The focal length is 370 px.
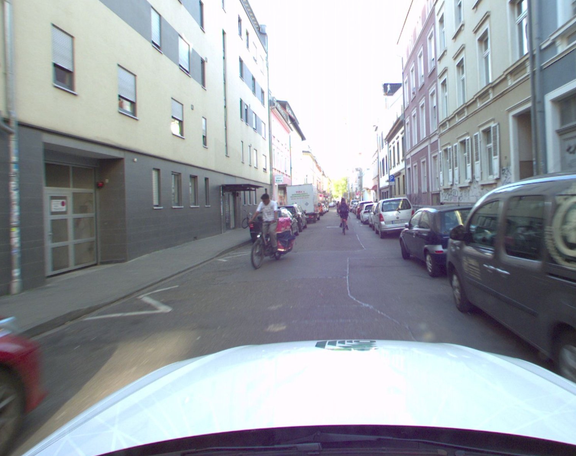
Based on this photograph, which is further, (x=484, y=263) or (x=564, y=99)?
(x=564, y=99)

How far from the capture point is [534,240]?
2.87 metres

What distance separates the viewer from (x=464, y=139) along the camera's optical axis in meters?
14.6

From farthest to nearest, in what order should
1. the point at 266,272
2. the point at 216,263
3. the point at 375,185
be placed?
the point at 375,185, the point at 216,263, the point at 266,272

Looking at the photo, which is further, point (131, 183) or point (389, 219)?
point (389, 219)

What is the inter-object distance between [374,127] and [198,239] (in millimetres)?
38180

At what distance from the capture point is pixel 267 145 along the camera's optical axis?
111 feet

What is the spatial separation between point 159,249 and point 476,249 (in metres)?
11.9

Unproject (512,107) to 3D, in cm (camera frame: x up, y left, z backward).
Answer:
(357, -675, -1009)

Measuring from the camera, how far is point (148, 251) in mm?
13273

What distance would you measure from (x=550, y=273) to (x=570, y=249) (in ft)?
1.08

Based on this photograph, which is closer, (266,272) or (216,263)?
(266,272)

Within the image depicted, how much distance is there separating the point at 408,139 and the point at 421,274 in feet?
75.5

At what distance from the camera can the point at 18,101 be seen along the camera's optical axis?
8.28m

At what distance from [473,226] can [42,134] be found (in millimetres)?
9096

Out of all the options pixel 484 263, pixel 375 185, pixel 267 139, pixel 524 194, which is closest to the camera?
pixel 524 194

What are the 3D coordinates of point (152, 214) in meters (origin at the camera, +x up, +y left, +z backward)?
(0.51, 4.54, -13.58)

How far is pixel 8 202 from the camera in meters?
8.08

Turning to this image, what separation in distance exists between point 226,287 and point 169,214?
8.18 meters

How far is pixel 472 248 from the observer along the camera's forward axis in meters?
4.20

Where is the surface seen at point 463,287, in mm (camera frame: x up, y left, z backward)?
(-784, -2326, -4693)

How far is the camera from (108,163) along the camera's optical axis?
1196 centimetres

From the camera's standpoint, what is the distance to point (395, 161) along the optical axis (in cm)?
3463
